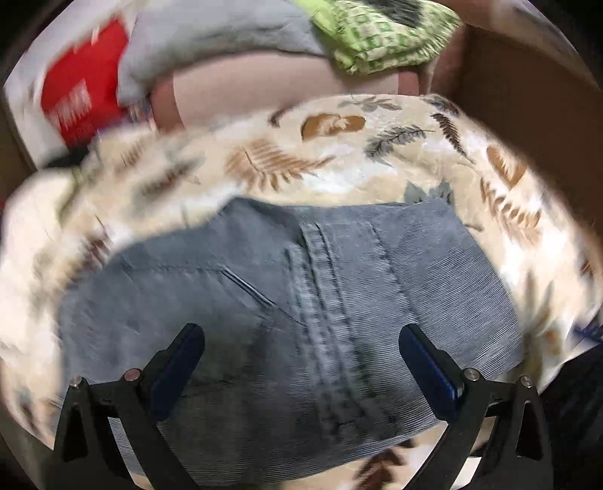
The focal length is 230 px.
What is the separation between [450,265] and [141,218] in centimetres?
37.4

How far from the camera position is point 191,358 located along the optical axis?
0.087 m

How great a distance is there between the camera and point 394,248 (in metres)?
0.188

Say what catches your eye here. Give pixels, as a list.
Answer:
- grey cloth (211, 41)
- green patterned cloth (381, 34)

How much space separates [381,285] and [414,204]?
4.99 inches

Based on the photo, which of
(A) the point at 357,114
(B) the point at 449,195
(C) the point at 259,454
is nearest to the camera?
(C) the point at 259,454

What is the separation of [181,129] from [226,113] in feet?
0.418

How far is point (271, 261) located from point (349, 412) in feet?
0.438

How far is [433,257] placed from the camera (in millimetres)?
183

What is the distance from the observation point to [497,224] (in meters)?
0.209

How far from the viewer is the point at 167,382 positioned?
0.063 metres

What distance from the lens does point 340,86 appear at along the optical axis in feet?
1.620

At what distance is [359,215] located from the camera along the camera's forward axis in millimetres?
210

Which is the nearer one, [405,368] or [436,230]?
[405,368]

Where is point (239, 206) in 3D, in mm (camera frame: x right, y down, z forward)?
(-63, -54, 227)

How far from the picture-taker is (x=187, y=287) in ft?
0.565

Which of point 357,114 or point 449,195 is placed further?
point 357,114

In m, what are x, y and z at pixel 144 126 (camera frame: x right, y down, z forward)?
(-0.443, -0.377, 0.466)
